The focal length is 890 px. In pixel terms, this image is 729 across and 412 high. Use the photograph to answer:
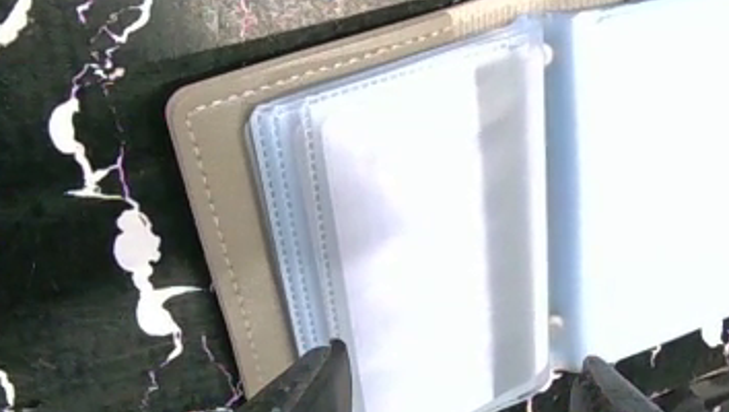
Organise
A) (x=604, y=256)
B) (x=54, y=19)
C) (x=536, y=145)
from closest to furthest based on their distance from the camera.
(x=54, y=19) < (x=536, y=145) < (x=604, y=256)

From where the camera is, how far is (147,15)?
160 mm

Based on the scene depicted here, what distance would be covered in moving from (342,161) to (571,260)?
7.1 cm

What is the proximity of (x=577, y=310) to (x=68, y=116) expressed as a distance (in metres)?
0.12

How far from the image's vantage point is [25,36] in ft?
0.50

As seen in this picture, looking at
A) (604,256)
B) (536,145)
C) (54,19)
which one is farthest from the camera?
(604,256)

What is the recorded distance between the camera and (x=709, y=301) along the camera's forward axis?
23.3 centimetres

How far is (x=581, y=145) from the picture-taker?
0.642 feet

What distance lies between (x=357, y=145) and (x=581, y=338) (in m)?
0.09

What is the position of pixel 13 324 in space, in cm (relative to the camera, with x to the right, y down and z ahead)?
(-6.4, 2.2, 17.2)

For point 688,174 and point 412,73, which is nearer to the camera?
point 412,73

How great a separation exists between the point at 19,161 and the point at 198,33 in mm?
38

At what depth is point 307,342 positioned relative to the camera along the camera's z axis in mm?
187

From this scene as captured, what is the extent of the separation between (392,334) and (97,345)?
59 mm

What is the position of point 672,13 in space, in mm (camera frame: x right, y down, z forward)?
(67, -42, 190)

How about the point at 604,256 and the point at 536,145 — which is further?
the point at 604,256

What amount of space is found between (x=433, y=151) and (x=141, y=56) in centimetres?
5.7

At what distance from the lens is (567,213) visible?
0.20 m

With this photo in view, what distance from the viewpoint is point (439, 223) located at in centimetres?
18.6

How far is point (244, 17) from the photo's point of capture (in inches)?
6.58

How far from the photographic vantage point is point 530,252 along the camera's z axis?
0.663ft

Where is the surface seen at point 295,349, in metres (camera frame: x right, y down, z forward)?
(-0.014, 0.031, 0.192)

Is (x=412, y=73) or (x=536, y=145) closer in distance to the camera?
(x=412, y=73)
